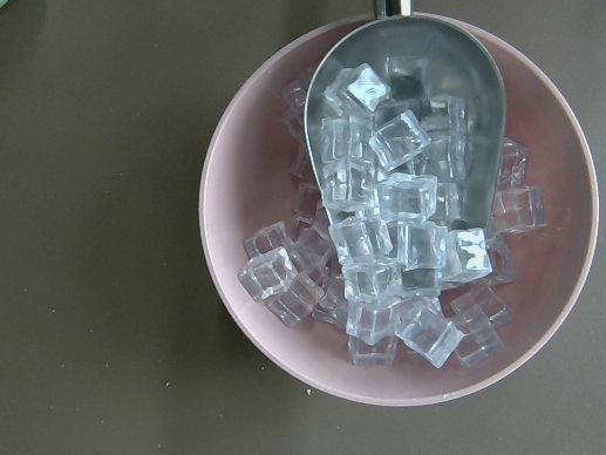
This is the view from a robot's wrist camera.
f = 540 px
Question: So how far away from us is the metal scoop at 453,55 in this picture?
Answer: The depth is 27 cm.

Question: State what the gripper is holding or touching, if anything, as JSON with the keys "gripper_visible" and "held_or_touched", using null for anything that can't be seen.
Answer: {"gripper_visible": false, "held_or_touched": null}

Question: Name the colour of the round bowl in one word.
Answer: Pink

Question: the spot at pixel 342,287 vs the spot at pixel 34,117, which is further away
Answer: The farther one is the spot at pixel 34,117.

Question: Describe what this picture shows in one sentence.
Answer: A metal scoop rests in a pink bowl of clear ice-like cubes on a dark grey-brown surface, seen from above.

